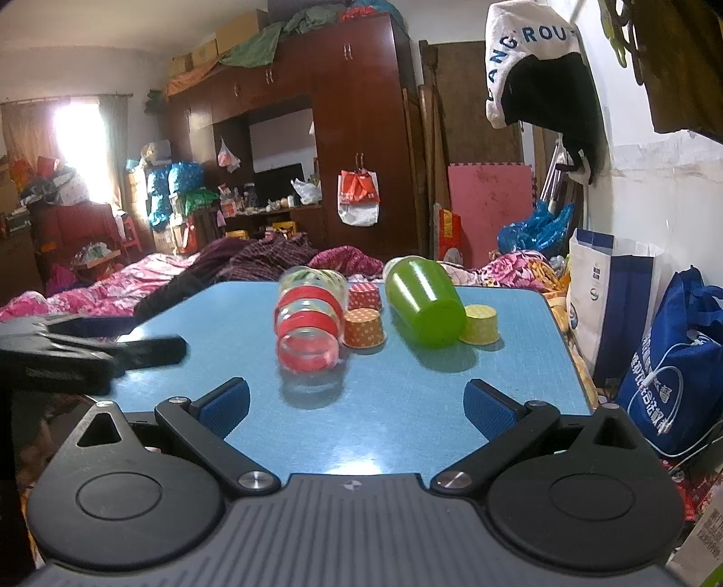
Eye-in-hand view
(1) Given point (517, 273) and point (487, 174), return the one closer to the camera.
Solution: point (517, 273)
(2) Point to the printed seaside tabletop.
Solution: Not in frame.
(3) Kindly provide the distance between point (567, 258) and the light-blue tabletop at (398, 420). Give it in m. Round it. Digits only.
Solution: 1.2
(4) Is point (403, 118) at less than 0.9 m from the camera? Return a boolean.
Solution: False
